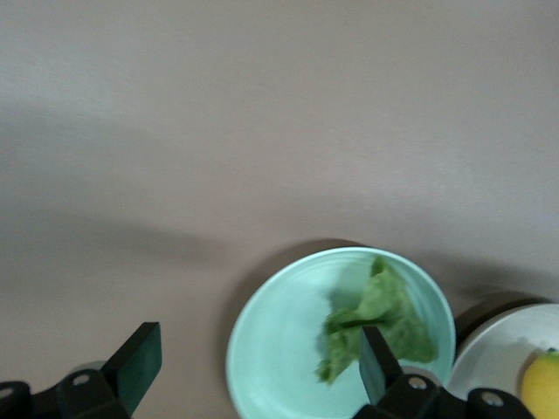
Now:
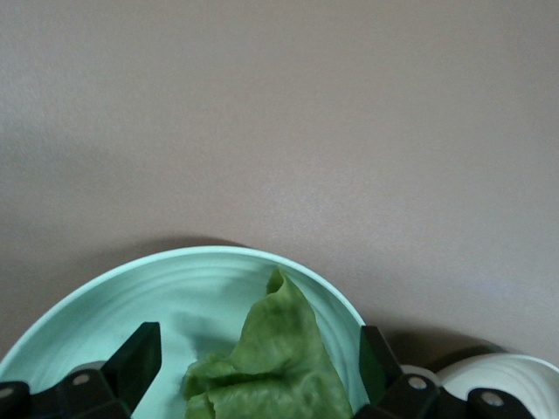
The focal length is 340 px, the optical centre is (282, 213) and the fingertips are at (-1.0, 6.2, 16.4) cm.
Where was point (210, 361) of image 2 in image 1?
[340, 313]
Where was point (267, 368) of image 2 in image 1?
[376, 316]
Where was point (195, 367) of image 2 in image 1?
[331, 316]
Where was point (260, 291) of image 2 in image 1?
[367, 269]
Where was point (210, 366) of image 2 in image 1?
[340, 316]
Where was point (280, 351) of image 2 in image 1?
[384, 306]
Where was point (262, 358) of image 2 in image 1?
[373, 311]
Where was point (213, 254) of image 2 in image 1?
[339, 252]
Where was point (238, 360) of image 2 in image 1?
[358, 312]
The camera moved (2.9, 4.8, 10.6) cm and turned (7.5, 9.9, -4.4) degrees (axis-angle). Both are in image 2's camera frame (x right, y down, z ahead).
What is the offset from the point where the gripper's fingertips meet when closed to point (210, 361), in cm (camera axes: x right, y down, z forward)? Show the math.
In image 1: (340, 313)
Lens distortion: small
Without the rotation = (340, 313) rotated by (-7.5, -9.9, 4.4) degrees = (272, 364)
Shift in x = 272 - 210 = 62 px
Pixels from centre = 272 - 282 = -10 px
Depth = (focal length × move right - pixels from centre × move ahead) / shift = (340 × 2.9 - (-10) × 10.6) / 62 = (986 - (-106)) / 62 = 1092 / 62 = 17.6 cm
Right of the camera ≈ -3.8 cm
Down from the camera ≈ 7.8 cm
Offset = (right, down, depth) - fingertips = (-3.8, 7.8, 17.6) - (-1.0, 6.2, 16.4) = (-2.8, 1.6, 1.2) cm
Is that point where the fingertips would close? maybe
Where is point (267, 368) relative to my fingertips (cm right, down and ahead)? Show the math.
In image 1: (376, 316)
Lens distortion: small
Without the rotation = (376, 316) rotated by (-7.5, -9.9, 4.4) degrees = (308, 368)
Shift in x = 308 - 267 = 41 px
Pixels from centre = 308 - 282 = 26 px
Depth = (focal length × move right - pixels from centre × move ahead) / shift = (340 × 2.9 - 26 × 10.6) / 41 = (986 - 275.6) / 41 = 710.4 / 41 = 17.3 cm
Right of the camera = (x - centre x) × depth / focal length = (267 - 282) × 17.3 / 340 = -0.8 cm
Down from the camera = (y - centre y) × depth / focal length = (368 - 213) × 17.3 / 340 = 7.9 cm
Offset = (right, down, depth) - fingertips = (-0.8, 7.9, 17.3) - (-1.0, 6.2, 16.4) = (0.2, 1.7, 0.9) cm
Is that point where the fingertips would close? no
